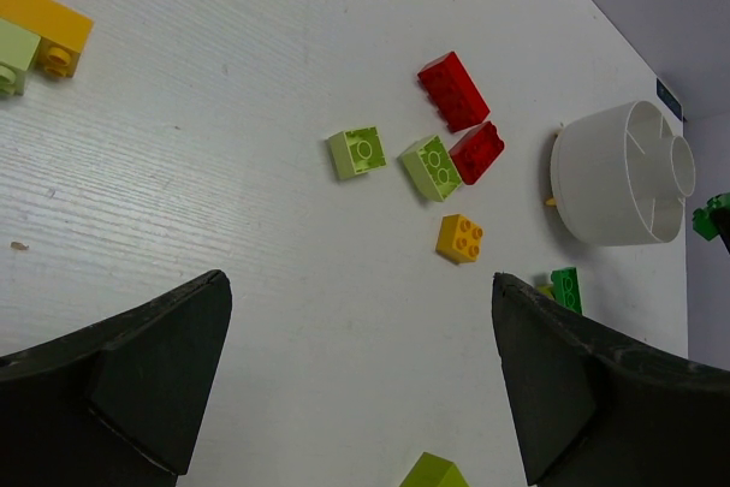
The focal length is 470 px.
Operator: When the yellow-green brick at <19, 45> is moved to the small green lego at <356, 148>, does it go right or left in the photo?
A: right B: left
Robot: A
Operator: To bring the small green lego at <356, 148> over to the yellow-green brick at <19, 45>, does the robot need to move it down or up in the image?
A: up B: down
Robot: A
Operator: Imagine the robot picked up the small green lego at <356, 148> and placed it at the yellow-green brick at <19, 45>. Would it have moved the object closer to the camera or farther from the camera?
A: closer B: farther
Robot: A
